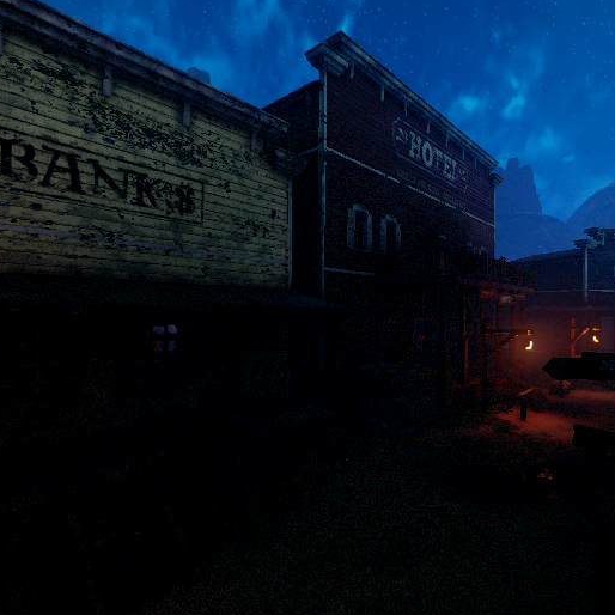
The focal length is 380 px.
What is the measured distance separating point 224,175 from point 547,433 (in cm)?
1196

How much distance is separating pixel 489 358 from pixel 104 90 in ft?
64.2

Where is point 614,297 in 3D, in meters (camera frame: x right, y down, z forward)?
(19.75, -0.67, 23.63)

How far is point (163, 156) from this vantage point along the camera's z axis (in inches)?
342

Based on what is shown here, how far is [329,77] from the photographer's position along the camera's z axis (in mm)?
12688

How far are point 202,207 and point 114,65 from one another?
3.18 metres

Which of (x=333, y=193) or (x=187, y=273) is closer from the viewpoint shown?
(x=187, y=273)

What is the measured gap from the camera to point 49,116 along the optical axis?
7.21 meters

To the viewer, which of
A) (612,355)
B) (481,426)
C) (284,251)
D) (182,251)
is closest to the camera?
(612,355)

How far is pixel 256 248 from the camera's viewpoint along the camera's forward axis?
10532 millimetres

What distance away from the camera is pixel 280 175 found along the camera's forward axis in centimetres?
1110

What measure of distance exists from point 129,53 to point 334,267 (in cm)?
778

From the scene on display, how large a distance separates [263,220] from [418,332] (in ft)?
64.3

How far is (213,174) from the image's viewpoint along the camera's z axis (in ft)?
31.4

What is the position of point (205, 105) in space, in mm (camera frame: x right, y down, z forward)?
(-2430, -4827, 9221)

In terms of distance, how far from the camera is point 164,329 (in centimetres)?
896

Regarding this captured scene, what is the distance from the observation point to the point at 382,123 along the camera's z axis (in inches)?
586

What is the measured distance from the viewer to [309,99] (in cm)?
1277

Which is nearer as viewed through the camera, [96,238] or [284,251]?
[96,238]

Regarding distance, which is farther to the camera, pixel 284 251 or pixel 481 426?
pixel 481 426

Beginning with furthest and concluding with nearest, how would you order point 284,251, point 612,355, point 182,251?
1. point 284,251
2. point 182,251
3. point 612,355

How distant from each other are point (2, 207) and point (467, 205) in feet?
66.2

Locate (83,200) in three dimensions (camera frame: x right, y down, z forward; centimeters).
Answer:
(-433, -208, 762)
